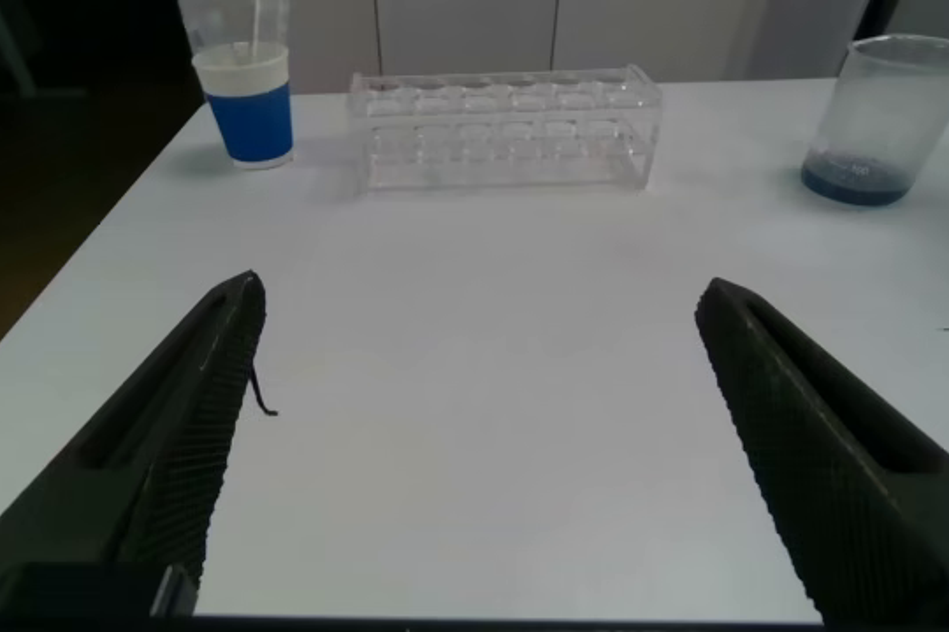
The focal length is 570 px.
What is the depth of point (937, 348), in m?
0.314
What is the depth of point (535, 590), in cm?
22.0
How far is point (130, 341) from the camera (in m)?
0.337
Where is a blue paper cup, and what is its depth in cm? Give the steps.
Pixel: (239, 69)
Edge pixels: (239, 42), (246, 167)
Size in pixels = sqrt((246 - 239)^2 + (167 - 42)^2) = 125 px
Actual size: about 10.0 cm
Depth = focal length * actual size / size in pixels = 570 * 10.0 / 125 = 45.6 cm
